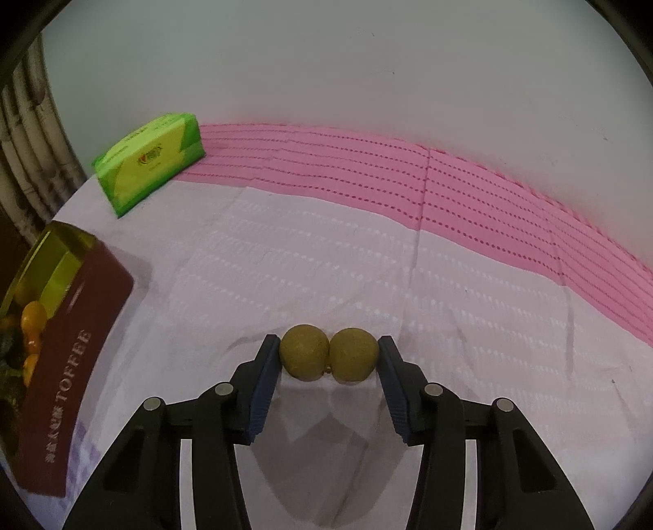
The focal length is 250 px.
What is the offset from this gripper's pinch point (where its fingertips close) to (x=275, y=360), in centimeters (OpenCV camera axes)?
(-2.4, 0.0, -2.4)

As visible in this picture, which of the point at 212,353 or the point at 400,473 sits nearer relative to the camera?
the point at 400,473

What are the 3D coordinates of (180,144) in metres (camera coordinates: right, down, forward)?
(-0.170, -0.152, 0.224)

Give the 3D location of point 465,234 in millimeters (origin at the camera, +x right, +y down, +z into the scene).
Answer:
(111, -34, 180)

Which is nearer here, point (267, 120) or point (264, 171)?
point (264, 171)

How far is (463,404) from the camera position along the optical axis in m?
0.070

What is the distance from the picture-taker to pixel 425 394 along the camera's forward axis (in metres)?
0.072

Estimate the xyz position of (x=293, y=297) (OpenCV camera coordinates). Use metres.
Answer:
(-0.021, 0.013, 0.150)

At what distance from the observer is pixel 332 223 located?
0.606 ft

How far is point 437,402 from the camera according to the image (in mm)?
68

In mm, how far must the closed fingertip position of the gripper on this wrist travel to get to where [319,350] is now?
23

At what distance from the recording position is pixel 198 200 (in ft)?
0.689

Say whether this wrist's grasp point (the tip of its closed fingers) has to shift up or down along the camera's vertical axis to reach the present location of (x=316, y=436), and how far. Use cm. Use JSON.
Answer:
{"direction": "down", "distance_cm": 4.2}

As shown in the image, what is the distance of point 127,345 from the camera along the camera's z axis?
0.128m

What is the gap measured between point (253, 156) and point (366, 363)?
246mm

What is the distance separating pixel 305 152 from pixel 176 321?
0.687 feet

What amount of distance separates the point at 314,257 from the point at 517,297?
5.97 inches

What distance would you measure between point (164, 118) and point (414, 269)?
0.321 meters

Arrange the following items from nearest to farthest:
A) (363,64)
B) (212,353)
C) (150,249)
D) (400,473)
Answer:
(400,473) → (212,353) → (150,249) → (363,64)

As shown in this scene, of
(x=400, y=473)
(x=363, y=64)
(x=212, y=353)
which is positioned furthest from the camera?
(x=363, y=64)

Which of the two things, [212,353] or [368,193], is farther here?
[368,193]

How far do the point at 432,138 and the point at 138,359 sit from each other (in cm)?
34.9

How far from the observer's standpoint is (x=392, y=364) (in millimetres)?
93

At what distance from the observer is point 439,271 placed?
159mm

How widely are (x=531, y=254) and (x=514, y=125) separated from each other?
5.93 inches

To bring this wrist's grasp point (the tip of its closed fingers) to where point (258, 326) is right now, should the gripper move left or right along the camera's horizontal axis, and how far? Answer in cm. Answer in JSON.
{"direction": "left", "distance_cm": 4.1}

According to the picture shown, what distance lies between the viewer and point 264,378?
0.087 m
